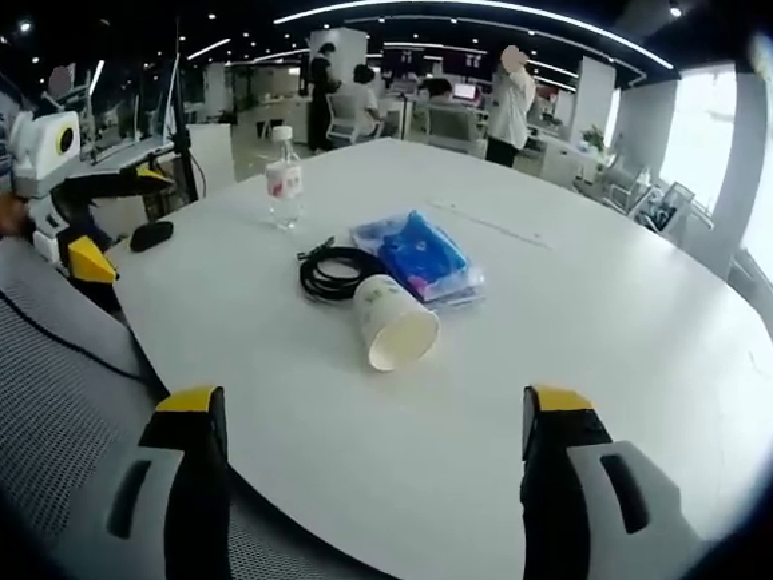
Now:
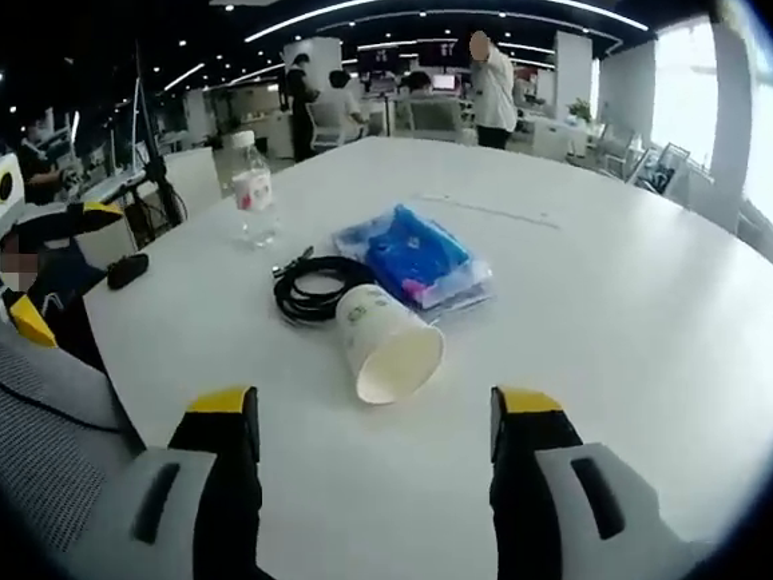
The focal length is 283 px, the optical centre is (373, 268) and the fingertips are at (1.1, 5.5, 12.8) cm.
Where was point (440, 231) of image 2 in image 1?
[445, 238]
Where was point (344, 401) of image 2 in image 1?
[354, 366]
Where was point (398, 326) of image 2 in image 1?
[406, 310]
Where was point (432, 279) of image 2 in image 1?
[434, 278]
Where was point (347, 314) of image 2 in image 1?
[365, 296]
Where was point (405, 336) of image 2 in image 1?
[411, 318]
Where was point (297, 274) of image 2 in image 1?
[319, 259]
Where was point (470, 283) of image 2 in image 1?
[465, 285]
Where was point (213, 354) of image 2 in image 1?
[238, 320]
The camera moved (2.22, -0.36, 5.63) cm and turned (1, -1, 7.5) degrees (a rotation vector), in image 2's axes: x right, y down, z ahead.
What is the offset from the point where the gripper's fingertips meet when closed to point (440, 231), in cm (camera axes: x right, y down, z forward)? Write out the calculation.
Same point in image 1: (445, 238)
Lens distortion: small
Without the rotation = (445, 238) rotated by (-1, 1, -7.5) degrees = (446, 233)
Parallax in x = 446 - 440 = 6 px, too small to triangulate
Depth: about 30.5 cm
Right of the camera: about 7.4 cm
Down from the camera: about -4.1 cm
Offset = (right, down, depth) - fingertips = (7.4, -4.1, 30.5) - (1.1, 5.5, 12.8) = (6.3, -9.6, 17.7) cm
Would closing now pinch that exact spot? no
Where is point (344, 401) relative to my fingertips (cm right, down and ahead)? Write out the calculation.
Same point in image 1: (354, 366)
Lens distortion: too large to triangulate
Depth: about 20.9 cm
Right of the camera: about -2.3 cm
Down from the camera: about 10.7 cm
Offset = (right, down, depth) - fingertips = (-2.3, 10.7, 20.9) - (1.1, 5.5, 12.8) = (-3.4, 5.2, 8.1) cm
Would closing now pinch that exact spot? no
